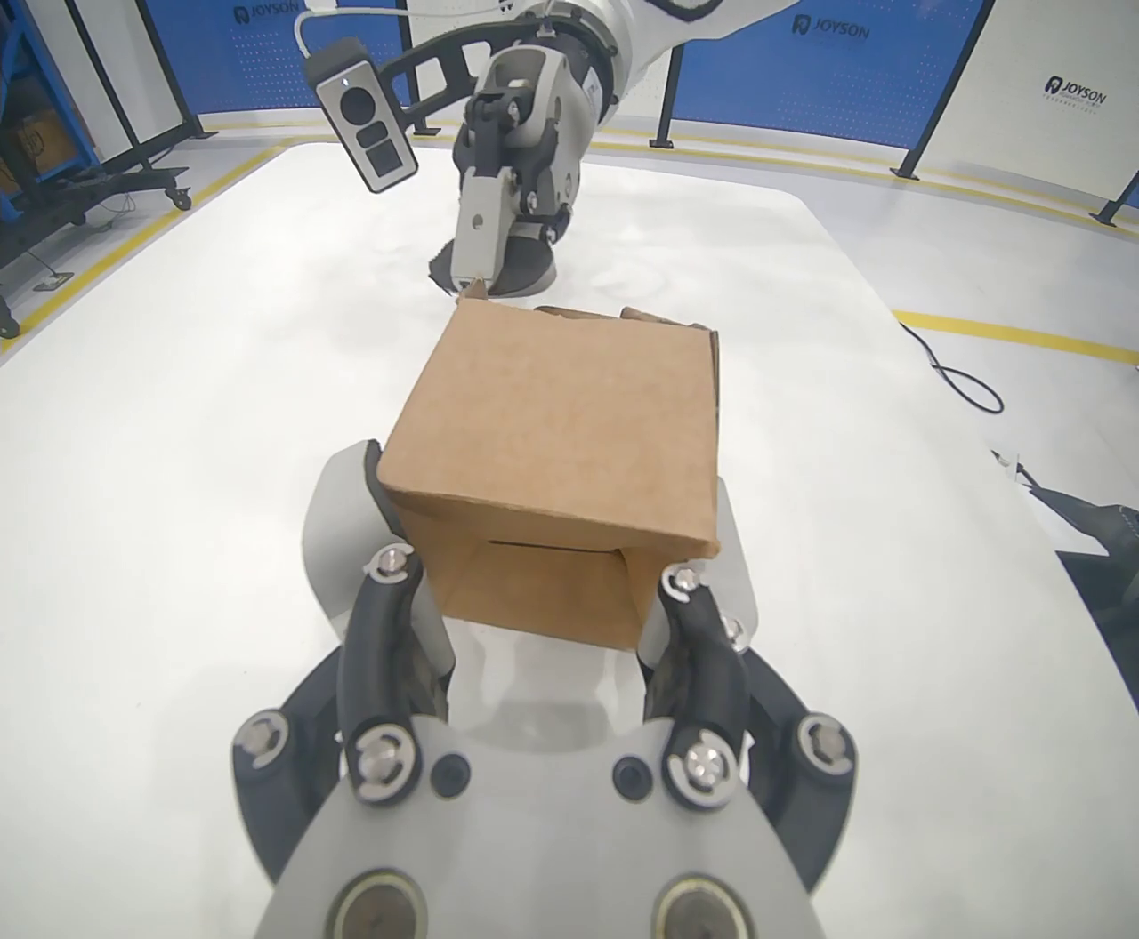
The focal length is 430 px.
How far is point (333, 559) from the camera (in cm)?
9.2
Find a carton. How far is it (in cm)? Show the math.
Pixel: (561, 420)
Endpoints: (381, 460), (716, 490)
Span in the image = √((716 - 381)² + (490 - 460)²) = 336 px
Real span ≈ 7.9 cm
Depth = focal length × real span / span in the image = 430 × 7.9 / 336 = 10.1 cm
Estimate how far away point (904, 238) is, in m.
1.810
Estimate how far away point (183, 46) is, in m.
2.150
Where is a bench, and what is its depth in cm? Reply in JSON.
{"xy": [177, 444], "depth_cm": 20.0}
